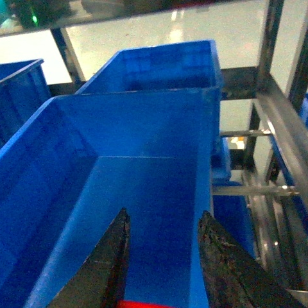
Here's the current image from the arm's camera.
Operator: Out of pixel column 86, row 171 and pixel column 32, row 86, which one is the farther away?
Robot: pixel column 32, row 86
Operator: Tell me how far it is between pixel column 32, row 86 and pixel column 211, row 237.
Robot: about 98.7 centimetres
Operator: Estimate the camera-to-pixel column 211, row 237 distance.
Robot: about 8.5 centimetres
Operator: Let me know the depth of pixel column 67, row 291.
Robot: about 6.0 centimetres
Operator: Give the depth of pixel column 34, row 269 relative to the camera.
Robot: about 40.5 centimetres
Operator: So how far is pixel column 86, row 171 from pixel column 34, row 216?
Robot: about 15.4 centimetres
